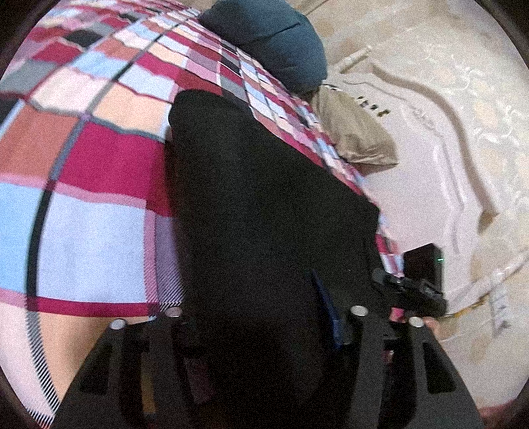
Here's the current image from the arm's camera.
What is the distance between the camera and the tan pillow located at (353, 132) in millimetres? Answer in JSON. {"answer_mm": 633}
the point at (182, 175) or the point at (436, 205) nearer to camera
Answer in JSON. {"answer": "point at (182, 175)"}
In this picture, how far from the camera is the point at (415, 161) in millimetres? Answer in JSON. {"answer_mm": 676}
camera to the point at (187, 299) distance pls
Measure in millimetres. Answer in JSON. {"answer_mm": 104}
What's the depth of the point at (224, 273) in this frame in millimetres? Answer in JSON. {"answer_mm": 91}
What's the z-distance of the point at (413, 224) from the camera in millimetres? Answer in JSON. {"answer_mm": 658}
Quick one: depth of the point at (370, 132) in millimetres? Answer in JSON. {"answer_mm": 680}
